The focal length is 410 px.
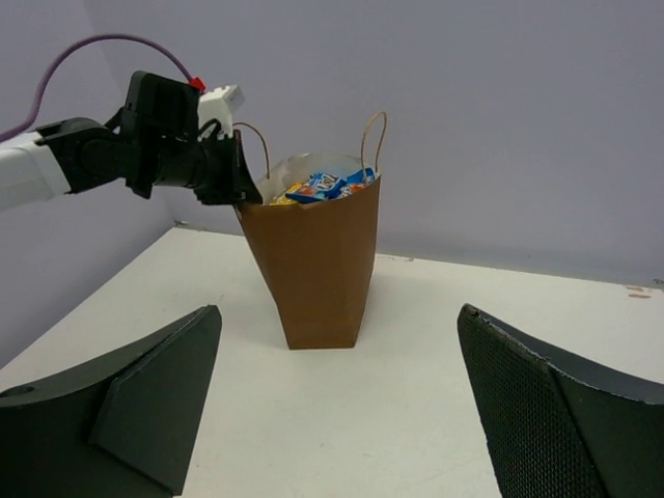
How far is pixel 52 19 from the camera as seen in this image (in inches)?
30.98

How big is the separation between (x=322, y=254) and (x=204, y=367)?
0.449 m

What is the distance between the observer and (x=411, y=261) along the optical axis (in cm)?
84.6

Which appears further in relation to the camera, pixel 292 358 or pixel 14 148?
pixel 292 358

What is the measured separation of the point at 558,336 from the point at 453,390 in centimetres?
20.2

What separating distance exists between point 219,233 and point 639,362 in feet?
2.935

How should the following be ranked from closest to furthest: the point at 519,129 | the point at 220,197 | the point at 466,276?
the point at 220,197, the point at 519,129, the point at 466,276

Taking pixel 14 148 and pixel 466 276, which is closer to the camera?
pixel 14 148

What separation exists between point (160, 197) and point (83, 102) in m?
0.297

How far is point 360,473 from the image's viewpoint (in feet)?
1.687

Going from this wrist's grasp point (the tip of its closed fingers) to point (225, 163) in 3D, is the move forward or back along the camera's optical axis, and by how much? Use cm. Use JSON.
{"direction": "forward", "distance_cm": 38.1}

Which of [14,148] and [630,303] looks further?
[630,303]

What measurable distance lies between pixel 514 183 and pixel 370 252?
30.6 centimetres

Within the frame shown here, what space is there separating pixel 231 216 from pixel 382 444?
70.5 centimetres

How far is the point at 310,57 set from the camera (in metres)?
0.730

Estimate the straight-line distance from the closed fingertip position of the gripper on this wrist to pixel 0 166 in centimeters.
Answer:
38.0

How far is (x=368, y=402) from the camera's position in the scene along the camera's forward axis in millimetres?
596

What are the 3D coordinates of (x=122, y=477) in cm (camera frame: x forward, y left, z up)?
(8.3, 4.5, -4.6)

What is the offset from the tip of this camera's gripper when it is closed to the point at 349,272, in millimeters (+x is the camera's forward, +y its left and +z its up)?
(463, -15, -7)

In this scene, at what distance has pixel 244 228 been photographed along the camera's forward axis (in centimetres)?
58.1

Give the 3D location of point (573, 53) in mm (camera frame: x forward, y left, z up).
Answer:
(586, -339, 294)

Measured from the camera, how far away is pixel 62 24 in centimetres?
80.4

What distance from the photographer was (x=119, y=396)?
0.082 metres

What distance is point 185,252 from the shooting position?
0.989 meters

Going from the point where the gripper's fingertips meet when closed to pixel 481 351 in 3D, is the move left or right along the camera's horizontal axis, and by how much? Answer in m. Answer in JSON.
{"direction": "right", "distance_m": 0.044}

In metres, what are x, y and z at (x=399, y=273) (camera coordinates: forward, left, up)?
(0.822, -0.120, -0.036)

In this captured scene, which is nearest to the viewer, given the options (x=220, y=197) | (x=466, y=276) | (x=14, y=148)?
(x=14, y=148)
